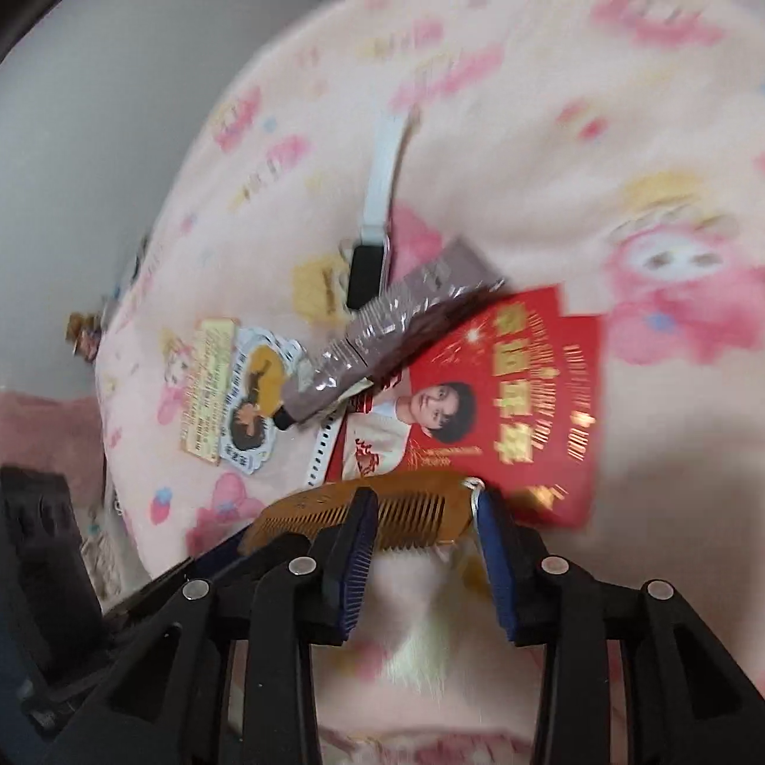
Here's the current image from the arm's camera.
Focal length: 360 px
(1) 65 mm of clearance, enough for the brown tube?
Solution: yes
(2) Next, the distance between the wooden comb at (415,519) and the brown tube at (422,306). Tell me briefly.
Solution: Straight line: 91 mm.
(3) Find the depth of the wooden comb. Answer in a sentence.
Solution: I'd estimate 127 mm.
